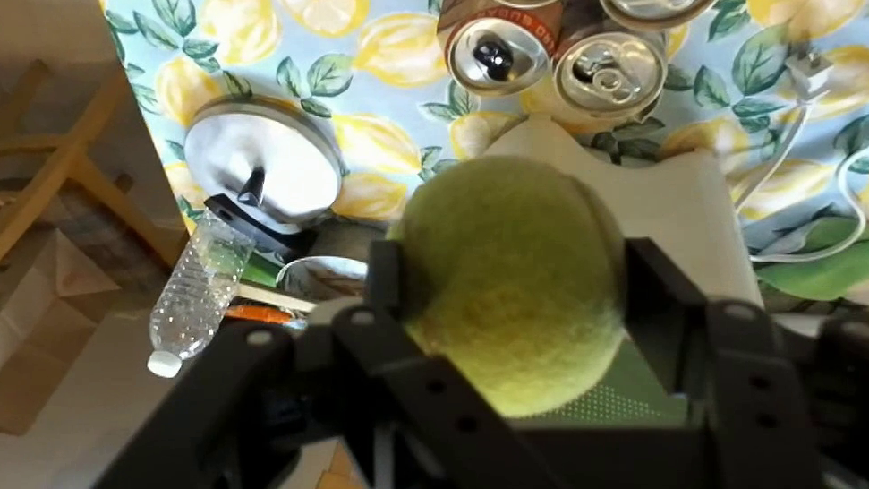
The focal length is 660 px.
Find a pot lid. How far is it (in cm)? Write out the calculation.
Pixel: (260, 157)
Edge pixels: (194, 123), (335, 199)
Apparent span = sqrt((335 - 194)^2 + (199 - 123)^2) = 160 px
Physical span ≈ 15.4 cm
Depth = focal length * physical span / apparent span = 660 * 15.4 / 160 = 63.5 cm
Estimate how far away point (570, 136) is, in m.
0.535
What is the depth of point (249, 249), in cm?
71.8
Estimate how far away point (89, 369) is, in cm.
199.7
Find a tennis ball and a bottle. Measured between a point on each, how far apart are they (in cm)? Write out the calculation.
Tennis ball: pixel (507, 233), depth ≈ 14.1 cm
Bottle: pixel (197, 295), depth ≈ 66.3 cm
Gap across the image ≈ 24.2 cm
Depth gap = 66.3 - 14.1 = 52.2 cm
Total distance = sqrt(gap across the image^2 + depth gap^2) = sqrt(24.2^2 + 52.2^2) = 57.5 cm
